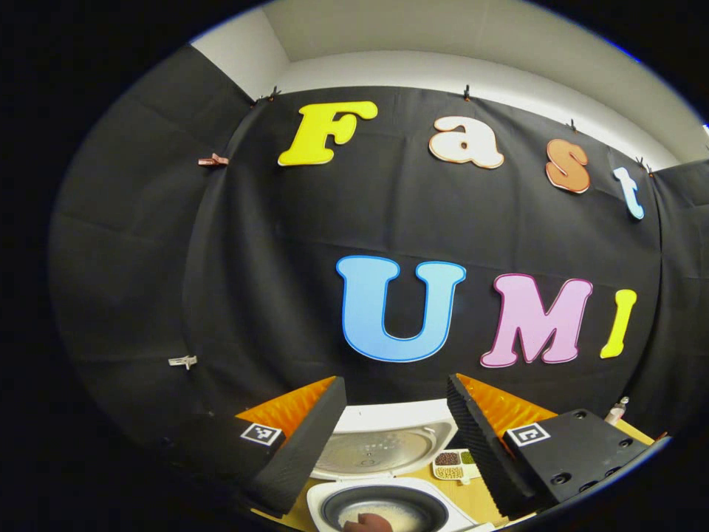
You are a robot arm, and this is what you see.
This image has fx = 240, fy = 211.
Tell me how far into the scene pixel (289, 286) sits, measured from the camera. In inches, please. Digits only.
24.8
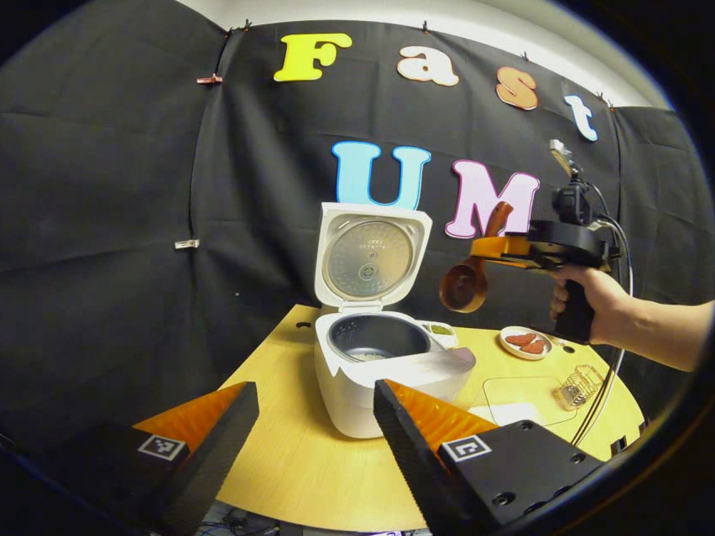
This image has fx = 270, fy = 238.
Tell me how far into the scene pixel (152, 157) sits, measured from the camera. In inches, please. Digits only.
22.2
